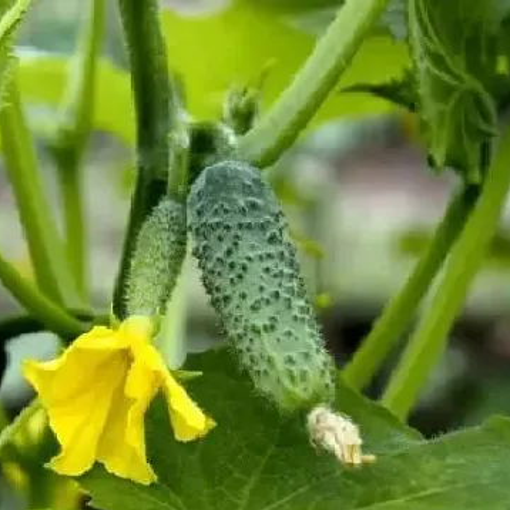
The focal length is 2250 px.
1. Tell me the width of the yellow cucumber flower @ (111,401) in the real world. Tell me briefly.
Just about 49 mm.
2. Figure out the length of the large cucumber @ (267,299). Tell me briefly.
It's about 89 mm long.
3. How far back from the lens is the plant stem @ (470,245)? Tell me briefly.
I'd estimate 810 mm.
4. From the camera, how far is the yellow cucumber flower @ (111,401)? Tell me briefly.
Somewhere near 612 mm.
